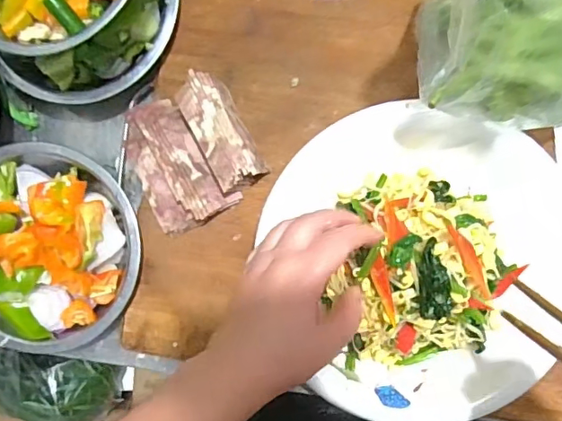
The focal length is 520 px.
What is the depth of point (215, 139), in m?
0.39
